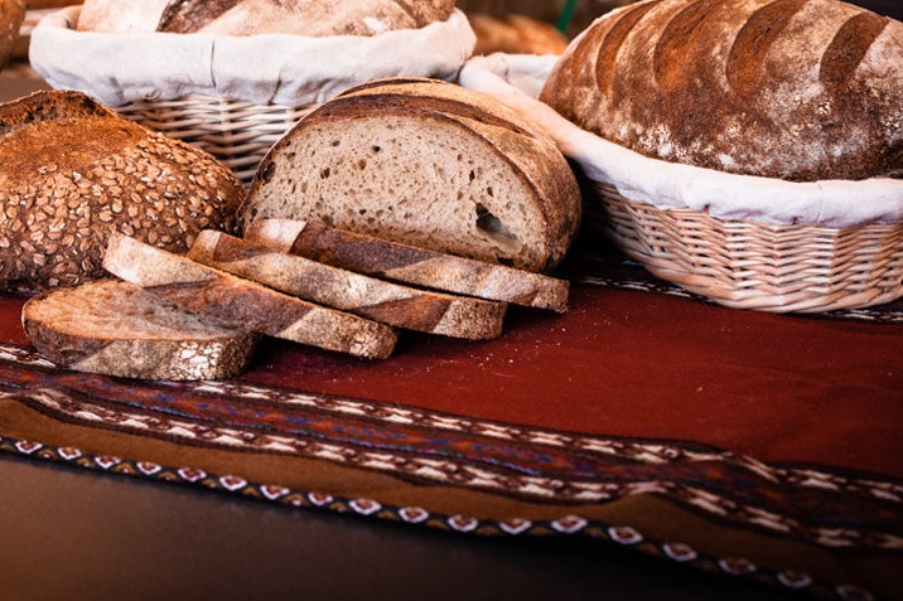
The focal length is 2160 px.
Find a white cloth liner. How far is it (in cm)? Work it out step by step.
Location: (236, 61)
Edge pixels: (32, 64), (467, 57)
Apparent size = sqrt((467 - 32)**2 + (64 - 57)**2) = 435 px
Actual size ~ 25.8 cm
Distance = focal length * actual size / apparent size = 2160 * 25.8 / 435 = 128.1 cm
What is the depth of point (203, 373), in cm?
106.9
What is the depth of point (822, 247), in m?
1.124
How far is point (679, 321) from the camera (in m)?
1.146
